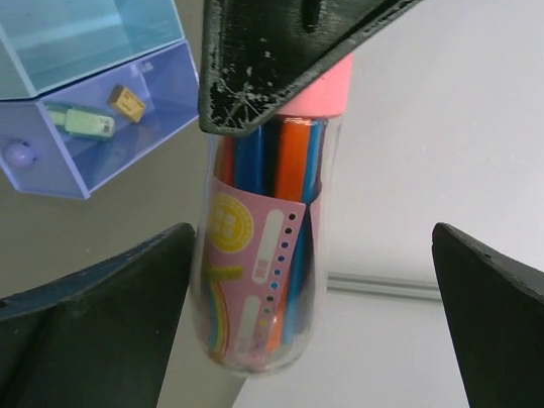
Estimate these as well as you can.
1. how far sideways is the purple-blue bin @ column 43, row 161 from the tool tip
Left 19.4 cm.
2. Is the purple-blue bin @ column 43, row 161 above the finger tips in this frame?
Yes.
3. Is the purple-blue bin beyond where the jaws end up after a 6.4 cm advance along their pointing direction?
Yes.
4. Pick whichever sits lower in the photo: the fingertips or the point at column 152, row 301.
The point at column 152, row 301.
